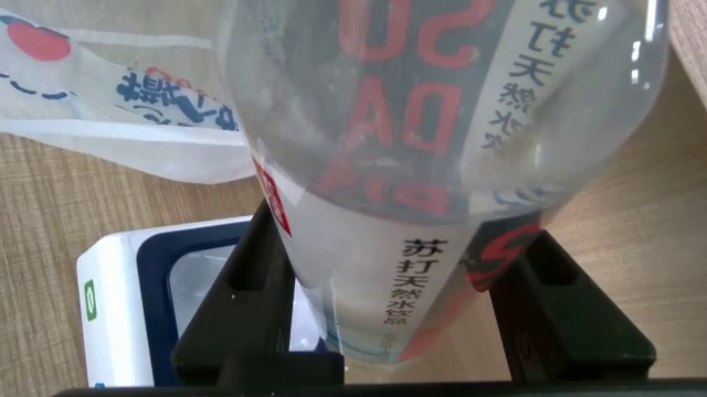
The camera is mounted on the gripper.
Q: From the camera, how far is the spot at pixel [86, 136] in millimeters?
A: 136 mm.
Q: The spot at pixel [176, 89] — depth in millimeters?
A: 258 mm.
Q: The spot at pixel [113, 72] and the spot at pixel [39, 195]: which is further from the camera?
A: The spot at pixel [113, 72].
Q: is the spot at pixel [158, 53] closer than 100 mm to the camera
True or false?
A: False.
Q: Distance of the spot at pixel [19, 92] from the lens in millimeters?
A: 147 mm.
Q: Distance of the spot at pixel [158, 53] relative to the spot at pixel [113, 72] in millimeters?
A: 37 mm.
